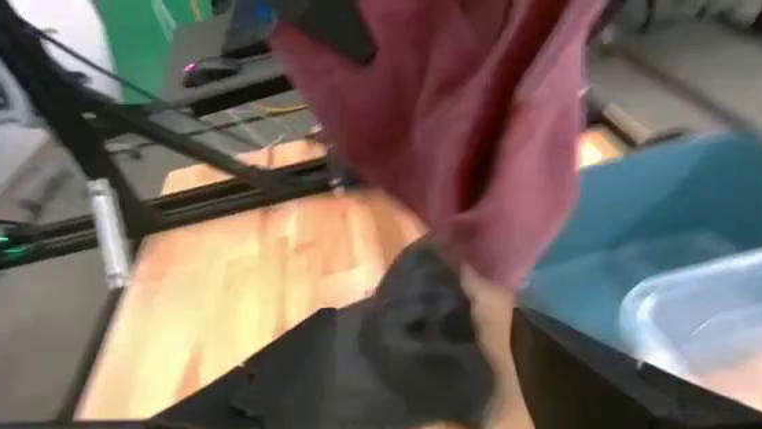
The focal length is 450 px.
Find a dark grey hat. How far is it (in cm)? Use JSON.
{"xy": [413, 382], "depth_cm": 39.0}
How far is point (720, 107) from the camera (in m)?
2.148
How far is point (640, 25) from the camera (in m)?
3.011
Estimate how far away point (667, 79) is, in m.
2.438
